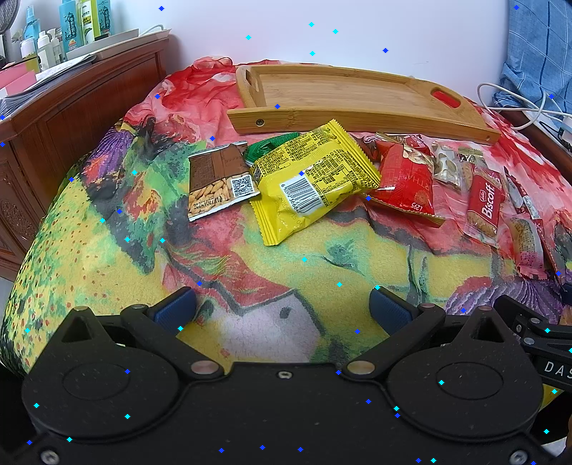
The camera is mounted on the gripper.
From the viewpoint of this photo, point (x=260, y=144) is 21.1 centimeters away.
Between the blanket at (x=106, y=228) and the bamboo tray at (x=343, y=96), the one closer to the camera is the blanket.
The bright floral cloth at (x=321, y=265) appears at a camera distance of 16.1 centimeters.
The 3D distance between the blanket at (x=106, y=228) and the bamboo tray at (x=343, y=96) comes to 33.5 centimeters.
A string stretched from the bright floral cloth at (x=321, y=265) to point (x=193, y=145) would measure 17.9 centimeters.
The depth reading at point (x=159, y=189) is 20.5 centimeters.
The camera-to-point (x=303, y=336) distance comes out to 13.5 centimeters.
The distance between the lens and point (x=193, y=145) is 25.0 centimeters.
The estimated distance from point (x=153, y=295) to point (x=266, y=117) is 19.1 centimeters.
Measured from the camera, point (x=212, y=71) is 53.2 centimeters away.
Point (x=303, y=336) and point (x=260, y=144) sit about 15.0 centimeters from each other.
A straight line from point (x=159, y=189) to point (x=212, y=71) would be 46.8 centimeters long.
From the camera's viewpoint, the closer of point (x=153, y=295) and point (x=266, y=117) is point (x=153, y=295).
